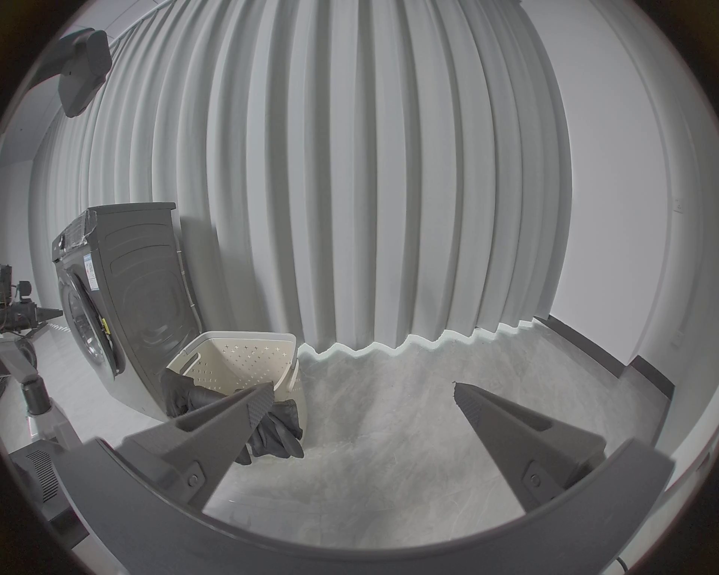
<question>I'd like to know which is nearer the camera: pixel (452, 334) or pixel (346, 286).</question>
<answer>pixel (346, 286)</answer>
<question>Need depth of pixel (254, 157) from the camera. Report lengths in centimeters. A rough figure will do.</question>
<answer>70</answer>
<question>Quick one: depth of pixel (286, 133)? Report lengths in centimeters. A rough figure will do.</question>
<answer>69</answer>
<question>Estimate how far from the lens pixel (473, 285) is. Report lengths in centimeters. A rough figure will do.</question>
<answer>97</answer>
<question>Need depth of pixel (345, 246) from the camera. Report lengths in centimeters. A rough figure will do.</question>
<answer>85</answer>
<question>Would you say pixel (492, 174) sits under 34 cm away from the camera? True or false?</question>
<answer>false</answer>
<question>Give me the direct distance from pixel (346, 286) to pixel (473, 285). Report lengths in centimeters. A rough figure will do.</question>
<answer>68</answer>
